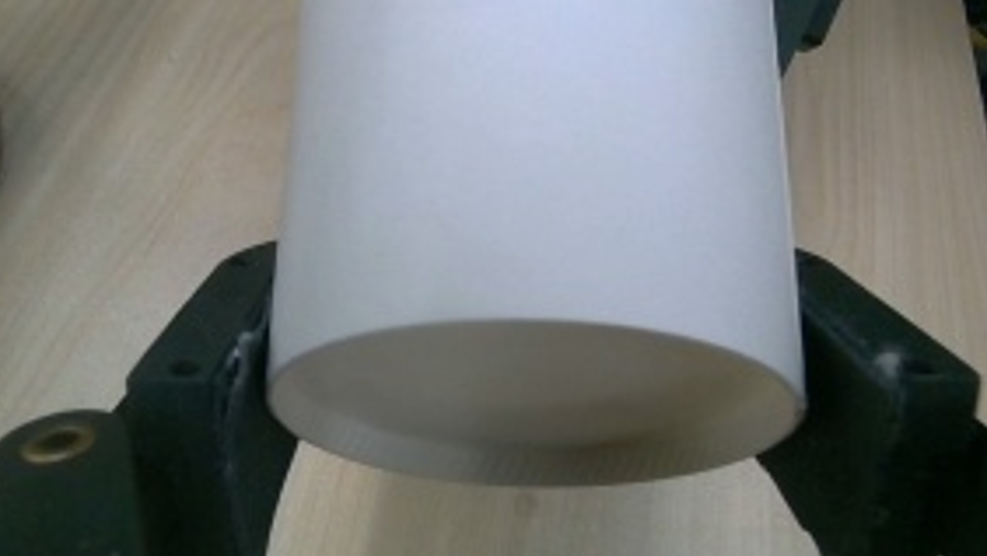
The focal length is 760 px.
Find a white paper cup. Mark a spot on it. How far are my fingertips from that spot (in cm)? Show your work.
Where the fingertips would meet: at (509, 295), depth: about 11.4 cm
White paper cup: at (526, 141), depth: about 6.2 cm
Ahead = object depth - fingertip depth = 6.2 - 11.4 = -5.2 cm
Right of the fingertips: about -0.3 cm
Down from the fingertips: about -1.6 cm
Distance = sqrt(ahead^2 + right^2 + down^2) = sqrt((-5.2)^2 + (-0.3)^2 + (-1.6)^2) = 5.4 cm
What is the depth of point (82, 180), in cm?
20.2
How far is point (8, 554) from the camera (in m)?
0.053
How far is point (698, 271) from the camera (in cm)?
6.2
